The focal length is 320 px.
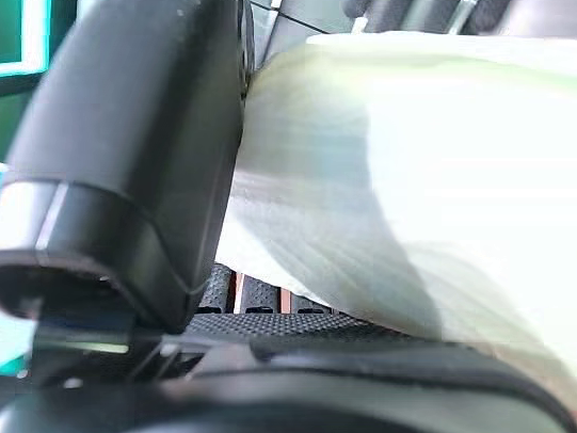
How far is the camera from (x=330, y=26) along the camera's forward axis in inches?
64.23

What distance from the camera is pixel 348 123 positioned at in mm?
85

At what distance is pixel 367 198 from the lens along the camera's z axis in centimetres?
8.3

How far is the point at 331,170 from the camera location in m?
0.09

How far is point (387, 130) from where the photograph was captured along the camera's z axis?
84 mm

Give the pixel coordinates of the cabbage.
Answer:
[444, 179]
